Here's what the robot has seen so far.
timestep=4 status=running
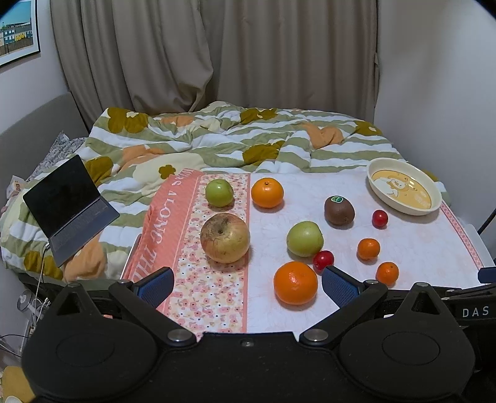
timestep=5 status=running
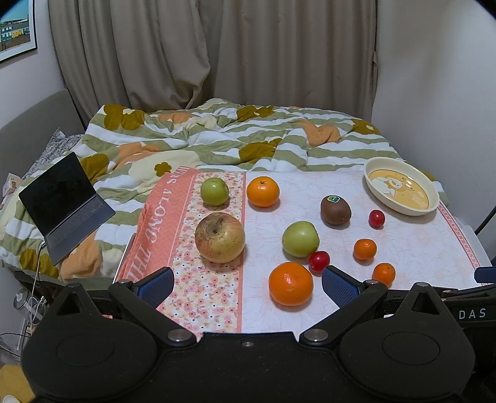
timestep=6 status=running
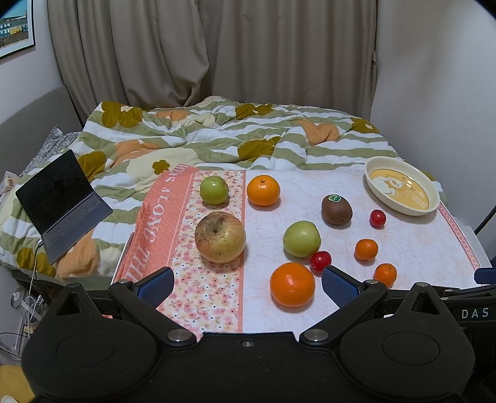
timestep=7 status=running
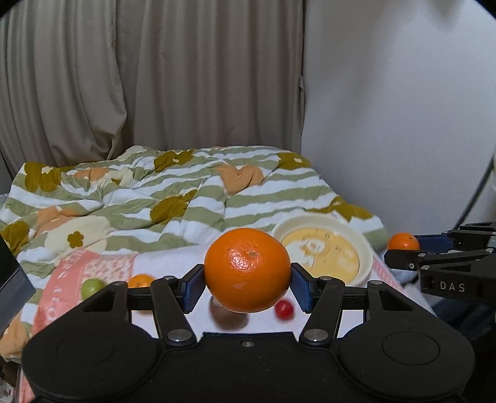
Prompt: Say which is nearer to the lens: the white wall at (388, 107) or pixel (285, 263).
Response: pixel (285, 263)

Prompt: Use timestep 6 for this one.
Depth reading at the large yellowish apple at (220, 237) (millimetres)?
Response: 298 mm

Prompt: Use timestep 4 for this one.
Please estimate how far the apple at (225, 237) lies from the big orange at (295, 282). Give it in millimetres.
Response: 110 mm

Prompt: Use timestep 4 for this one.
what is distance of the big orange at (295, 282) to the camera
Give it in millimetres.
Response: 271 mm

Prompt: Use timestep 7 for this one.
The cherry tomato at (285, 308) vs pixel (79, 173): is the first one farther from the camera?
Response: no

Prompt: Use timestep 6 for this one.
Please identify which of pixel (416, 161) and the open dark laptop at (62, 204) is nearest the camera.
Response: the open dark laptop at (62, 204)

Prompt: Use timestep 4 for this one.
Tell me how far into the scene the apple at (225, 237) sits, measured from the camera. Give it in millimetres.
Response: 309 mm

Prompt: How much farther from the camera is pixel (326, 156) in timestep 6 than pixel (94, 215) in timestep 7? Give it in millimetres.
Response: 203 mm

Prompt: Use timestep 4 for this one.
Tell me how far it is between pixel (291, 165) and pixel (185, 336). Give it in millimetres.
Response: 784 mm

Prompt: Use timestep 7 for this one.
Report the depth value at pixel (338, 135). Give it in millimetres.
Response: 1092 mm

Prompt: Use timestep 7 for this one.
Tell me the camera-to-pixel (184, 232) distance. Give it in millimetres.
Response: 690 mm

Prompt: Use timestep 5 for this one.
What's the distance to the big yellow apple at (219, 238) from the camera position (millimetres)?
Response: 304 mm

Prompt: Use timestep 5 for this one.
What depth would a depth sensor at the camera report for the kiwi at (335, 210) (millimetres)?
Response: 369 mm

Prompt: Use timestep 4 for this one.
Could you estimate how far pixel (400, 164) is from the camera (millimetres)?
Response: 497 mm

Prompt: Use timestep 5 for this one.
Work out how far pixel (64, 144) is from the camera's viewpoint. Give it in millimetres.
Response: 1001 mm

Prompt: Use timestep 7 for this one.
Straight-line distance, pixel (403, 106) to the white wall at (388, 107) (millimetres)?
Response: 86 mm

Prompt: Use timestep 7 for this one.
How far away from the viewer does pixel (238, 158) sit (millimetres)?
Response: 1228 mm

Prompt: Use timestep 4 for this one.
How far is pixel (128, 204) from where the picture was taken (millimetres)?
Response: 762 mm

